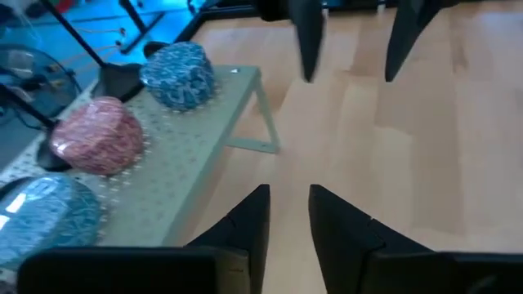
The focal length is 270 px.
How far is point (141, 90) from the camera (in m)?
0.291
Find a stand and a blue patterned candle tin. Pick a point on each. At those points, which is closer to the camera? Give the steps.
Stand: at (118, 85), depth ~ 28.5 cm
Blue patterned candle tin: at (176, 74), depth ~ 23.2 cm
Depths: 23.2 < 28.5
Closer to the camera: blue patterned candle tin
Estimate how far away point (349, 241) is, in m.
0.066
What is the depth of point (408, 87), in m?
0.387
